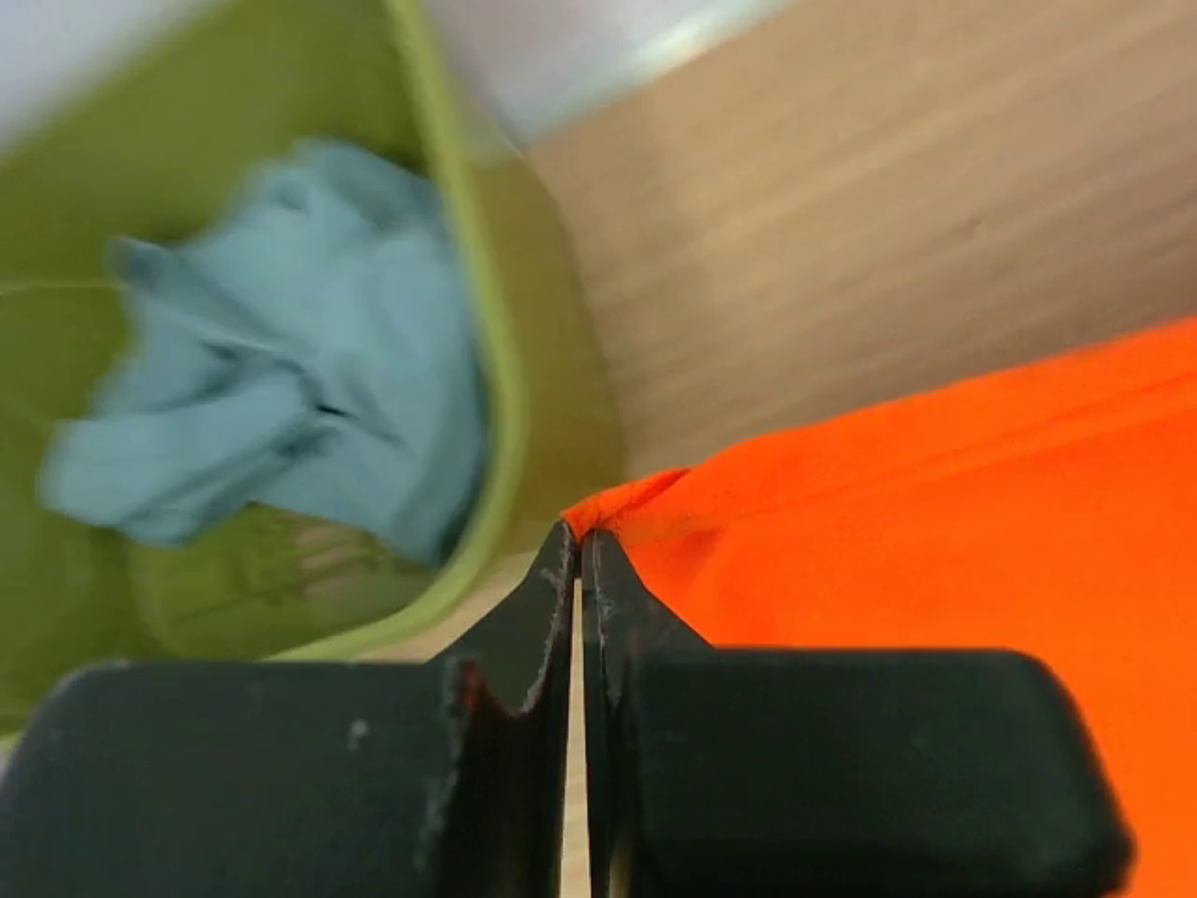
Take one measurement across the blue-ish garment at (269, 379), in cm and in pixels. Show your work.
Real span ≈ 19.0 cm
Edge pixels: (261, 502), (284, 162)
Span in pixels = √((284 − 261)² + (502 − 162)²) = 341 px
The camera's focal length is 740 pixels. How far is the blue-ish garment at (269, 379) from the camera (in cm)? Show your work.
Distance = focal length × real span / span in pixels = 740 × 19.0 / 341 = 41.2 cm
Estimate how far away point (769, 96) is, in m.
0.391
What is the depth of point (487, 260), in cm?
23.6
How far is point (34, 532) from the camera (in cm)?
42.6
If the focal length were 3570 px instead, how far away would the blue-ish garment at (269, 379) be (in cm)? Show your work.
Distance = focal length × real span / span in pixels = 3570 × 19.0 / 341 = 198.9 cm
